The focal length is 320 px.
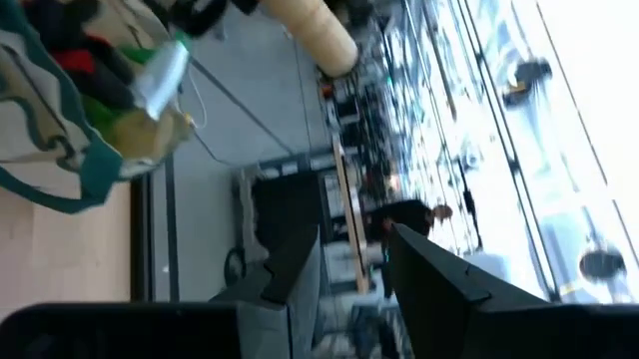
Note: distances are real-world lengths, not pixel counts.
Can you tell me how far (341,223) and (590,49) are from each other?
9.386ft

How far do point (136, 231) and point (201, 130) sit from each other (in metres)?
1.964

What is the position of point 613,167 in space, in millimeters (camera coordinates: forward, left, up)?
(2804, -2574, 124)

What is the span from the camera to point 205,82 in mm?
2401

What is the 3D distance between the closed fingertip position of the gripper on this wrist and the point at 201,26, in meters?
0.170

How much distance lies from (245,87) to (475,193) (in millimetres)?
2611

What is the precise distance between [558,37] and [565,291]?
7.925ft

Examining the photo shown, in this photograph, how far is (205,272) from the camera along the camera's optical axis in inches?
76.30

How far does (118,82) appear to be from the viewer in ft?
0.797

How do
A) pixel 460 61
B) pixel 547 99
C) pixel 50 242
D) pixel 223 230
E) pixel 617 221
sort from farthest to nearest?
pixel 460 61
pixel 547 99
pixel 617 221
pixel 223 230
pixel 50 242

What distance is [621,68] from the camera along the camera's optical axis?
2.810 meters

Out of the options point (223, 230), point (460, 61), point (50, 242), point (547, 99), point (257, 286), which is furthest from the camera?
point (460, 61)

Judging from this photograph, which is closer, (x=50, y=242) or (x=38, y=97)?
(x=38, y=97)

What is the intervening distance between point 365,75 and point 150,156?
444.8 cm

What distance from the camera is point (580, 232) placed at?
288.7cm

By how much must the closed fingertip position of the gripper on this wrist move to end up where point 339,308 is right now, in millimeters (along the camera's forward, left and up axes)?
(2816, -157, -1146)

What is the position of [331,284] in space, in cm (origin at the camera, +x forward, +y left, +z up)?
(260.5, -8.4, -84.1)

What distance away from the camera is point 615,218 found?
2.766 meters

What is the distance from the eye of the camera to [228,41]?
9.664ft

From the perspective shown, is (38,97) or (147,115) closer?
(38,97)

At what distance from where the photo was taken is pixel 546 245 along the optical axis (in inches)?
117.97

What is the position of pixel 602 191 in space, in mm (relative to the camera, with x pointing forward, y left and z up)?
(2851, -2520, -98)

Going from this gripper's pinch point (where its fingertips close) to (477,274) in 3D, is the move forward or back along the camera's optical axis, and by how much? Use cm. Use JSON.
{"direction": "back", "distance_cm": 4.1}

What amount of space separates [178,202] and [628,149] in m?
3.617

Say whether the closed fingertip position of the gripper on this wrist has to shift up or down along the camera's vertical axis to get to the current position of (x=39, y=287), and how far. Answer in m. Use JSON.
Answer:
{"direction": "down", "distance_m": 0.078}

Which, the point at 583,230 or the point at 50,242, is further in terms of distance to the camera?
the point at 583,230

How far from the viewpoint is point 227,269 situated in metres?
2.184
